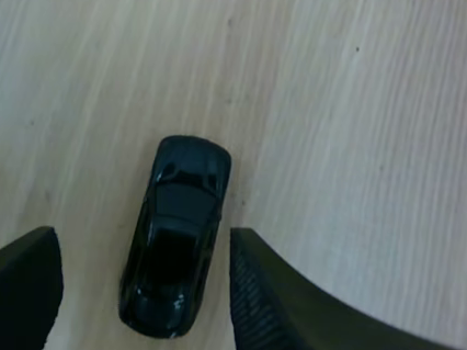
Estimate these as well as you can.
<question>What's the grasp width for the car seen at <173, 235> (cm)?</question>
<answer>It measures about 2.6 centimetres.</answer>
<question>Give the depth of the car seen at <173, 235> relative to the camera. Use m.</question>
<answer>About 0.139 metres.</answer>
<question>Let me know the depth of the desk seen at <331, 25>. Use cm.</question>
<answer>It's roughly 17.3 centimetres from the lens.</answer>
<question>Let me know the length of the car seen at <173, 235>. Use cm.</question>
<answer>6.8 centimetres.</answer>
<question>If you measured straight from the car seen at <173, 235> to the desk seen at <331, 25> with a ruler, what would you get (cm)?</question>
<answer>I'd say 10.5 centimetres.</answer>
